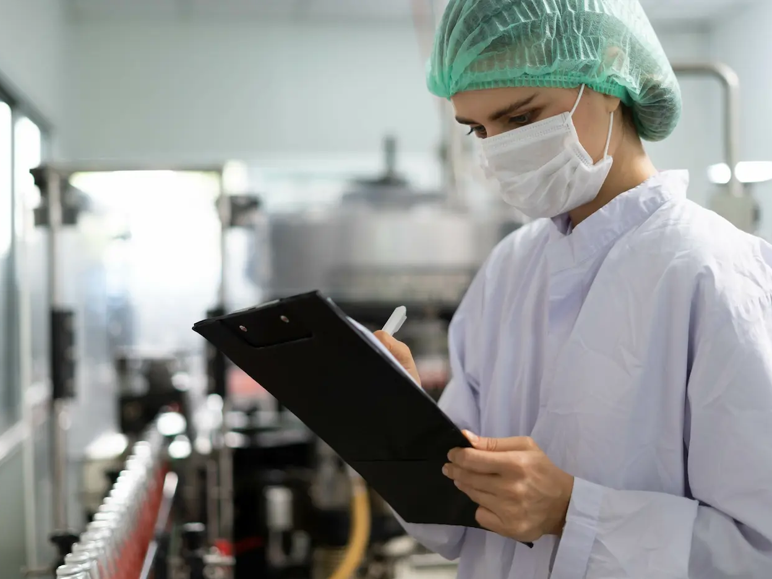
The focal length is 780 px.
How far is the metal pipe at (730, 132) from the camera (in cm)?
165.6
